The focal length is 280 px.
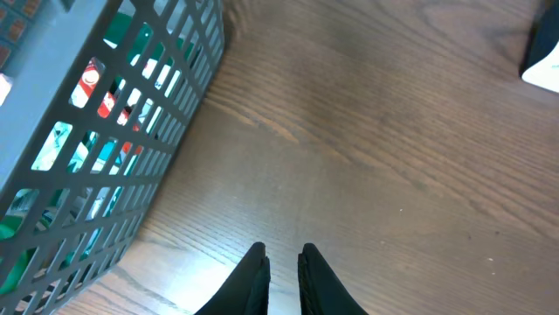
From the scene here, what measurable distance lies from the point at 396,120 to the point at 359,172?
3.55 inches

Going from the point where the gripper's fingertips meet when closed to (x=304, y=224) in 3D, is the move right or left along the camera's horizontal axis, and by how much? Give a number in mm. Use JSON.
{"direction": "right", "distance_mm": 30}

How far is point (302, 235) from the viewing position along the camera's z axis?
0.369 metres

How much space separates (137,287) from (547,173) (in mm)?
566

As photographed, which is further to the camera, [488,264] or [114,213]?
[488,264]

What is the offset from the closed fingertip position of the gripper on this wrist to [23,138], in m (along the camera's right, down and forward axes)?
(-0.096, -0.041, 0.010)

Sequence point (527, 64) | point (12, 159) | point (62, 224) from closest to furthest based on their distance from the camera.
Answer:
1. point (12, 159)
2. point (62, 224)
3. point (527, 64)

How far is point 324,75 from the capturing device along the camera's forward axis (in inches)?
15.52

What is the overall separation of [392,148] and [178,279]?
329mm

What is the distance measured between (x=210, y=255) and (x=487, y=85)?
0.447 m

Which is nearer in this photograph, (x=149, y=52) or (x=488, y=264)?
(x=149, y=52)

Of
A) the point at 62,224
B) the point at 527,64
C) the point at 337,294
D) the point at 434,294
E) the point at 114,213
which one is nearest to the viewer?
the point at 337,294

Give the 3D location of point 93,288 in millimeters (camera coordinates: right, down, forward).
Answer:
(-238, 165, 356)

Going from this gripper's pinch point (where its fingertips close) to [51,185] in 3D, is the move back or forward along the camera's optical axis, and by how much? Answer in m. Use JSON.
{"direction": "forward", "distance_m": 0.055}

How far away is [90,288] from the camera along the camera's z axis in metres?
0.356

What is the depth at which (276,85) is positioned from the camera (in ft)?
1.283

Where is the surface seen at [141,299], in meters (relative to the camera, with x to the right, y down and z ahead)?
(-0.177, 0.179, 0.356)

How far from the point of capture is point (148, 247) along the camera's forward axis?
36.3 cm

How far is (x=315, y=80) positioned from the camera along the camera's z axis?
393 millimetres

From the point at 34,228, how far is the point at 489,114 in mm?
499

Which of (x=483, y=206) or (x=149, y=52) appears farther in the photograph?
(x=483, y=206)

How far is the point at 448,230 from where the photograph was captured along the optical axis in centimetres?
37.3

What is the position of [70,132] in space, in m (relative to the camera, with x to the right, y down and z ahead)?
(-0.111, -0.013, 0.148)

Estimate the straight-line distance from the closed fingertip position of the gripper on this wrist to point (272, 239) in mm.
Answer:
282

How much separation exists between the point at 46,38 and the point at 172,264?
1.036 ft

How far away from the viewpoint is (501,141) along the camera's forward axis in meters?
0.389

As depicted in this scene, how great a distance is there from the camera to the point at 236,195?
373 millimetres
